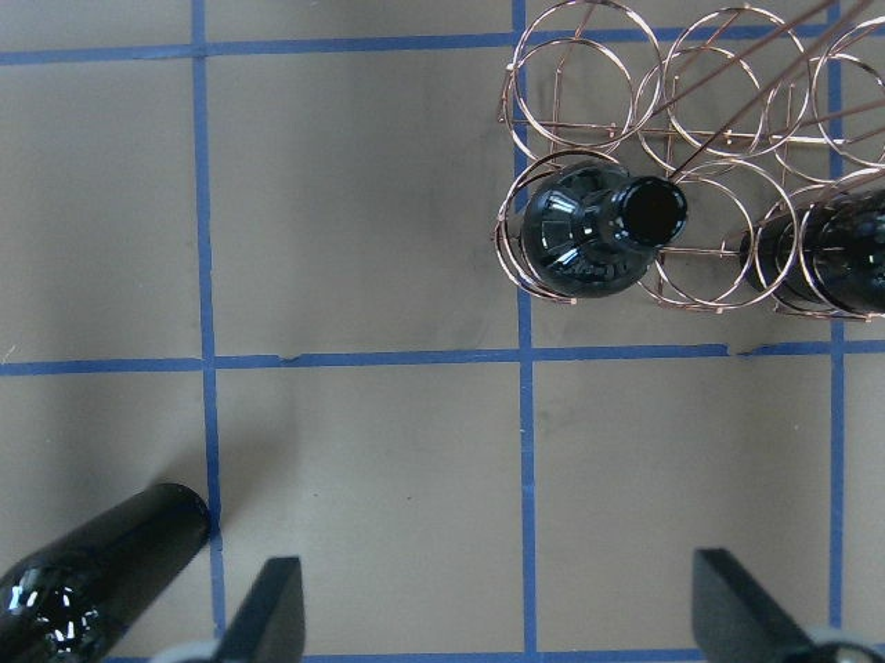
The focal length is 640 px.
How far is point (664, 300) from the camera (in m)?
0.48
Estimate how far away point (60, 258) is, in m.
0.49
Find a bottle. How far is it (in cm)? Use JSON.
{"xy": [598, 224], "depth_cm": 26.8}
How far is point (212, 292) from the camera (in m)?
0.49
